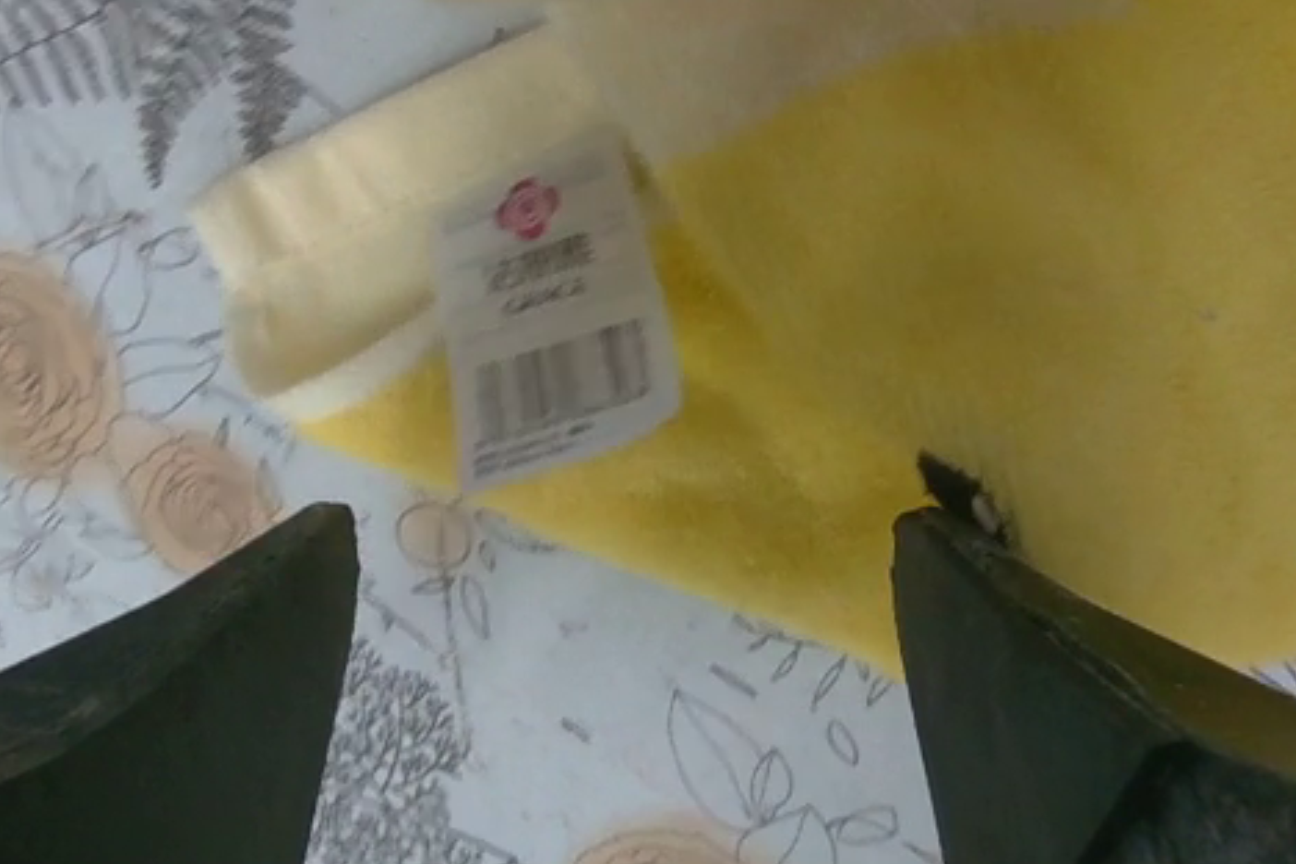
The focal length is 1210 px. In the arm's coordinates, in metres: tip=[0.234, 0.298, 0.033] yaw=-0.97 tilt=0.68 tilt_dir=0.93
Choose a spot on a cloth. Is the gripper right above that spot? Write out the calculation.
Cloth: pixel (1175, 56)
Spot straight below the gripper: (663, 474)
Gap right in the image ≈ 0.062 m
Gap up in the image ≈ 0.057 m
Image right, in the arm's axes = (cos(yaw), sin(yaw)) = (cos(-0.97), sin(-0.97)) = (0.565, -0.825)
Image up, in the arm's axes = (-sin(yaw), cos(yaw)) = (0.825, 0.565)
Move = gap right * image right + gap up * image up = 0.062 * (0.565, -0.825) + 0.057 * (0.825, 0.565) = (0.082, -0.019) m
Goal = tip + move = (0.234, 0.298) + (0.082, -0.019) = (0.316, 0.279) m
Length of the move = sqrt(0.082^2 + (-0.019)^2) = 0.084 m
Lined up (within 0.02 m)? 0.084 >= 0.02, so no
